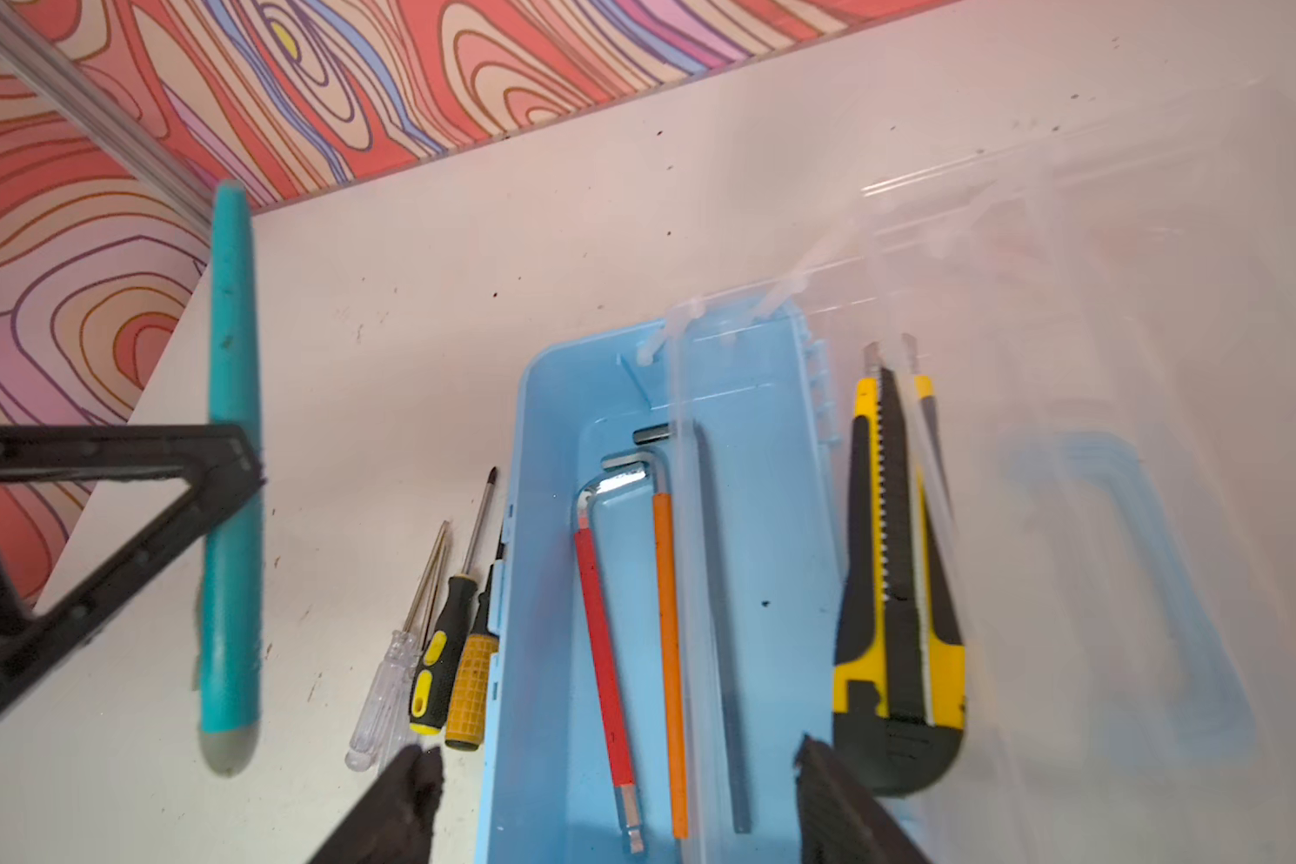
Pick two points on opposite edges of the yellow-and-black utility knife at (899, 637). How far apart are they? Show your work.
Actual span ≈ 13.7 cm
Edge pixels: (899, 384), (899, 796)
Span in the image = 796 − 384 = 412 px
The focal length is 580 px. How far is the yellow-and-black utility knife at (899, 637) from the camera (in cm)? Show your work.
Depth = focal length × actual span ÷ span in the image = 580 × 13.7 ÷ 412 = 19.3 cm
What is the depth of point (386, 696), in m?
0.350
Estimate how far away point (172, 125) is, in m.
0.686
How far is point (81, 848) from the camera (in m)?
0.406
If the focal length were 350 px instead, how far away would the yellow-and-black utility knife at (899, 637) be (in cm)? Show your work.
Depth = focal length × actual span ÷ span in the image = 350 × 13.7 ÷ 412 = 11.6 cm
